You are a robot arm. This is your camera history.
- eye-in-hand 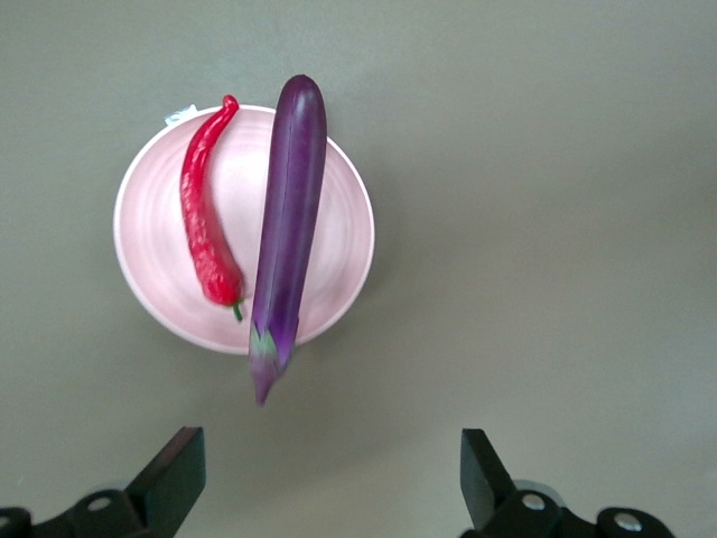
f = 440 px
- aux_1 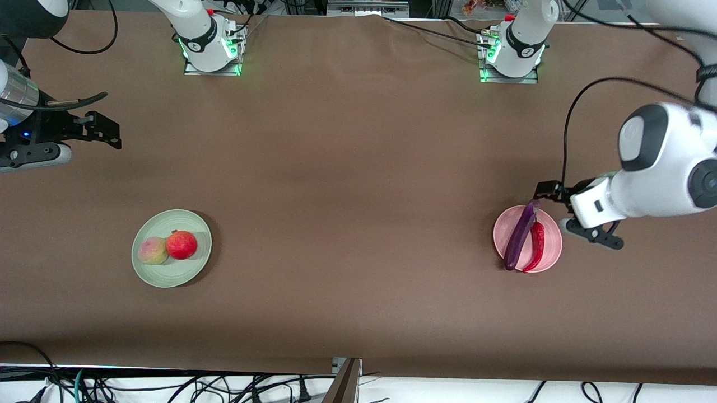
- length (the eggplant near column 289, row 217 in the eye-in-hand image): 23.6 cm
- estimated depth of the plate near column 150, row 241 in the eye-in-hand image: 33.9 cm
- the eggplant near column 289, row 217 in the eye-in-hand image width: 3.7 cm
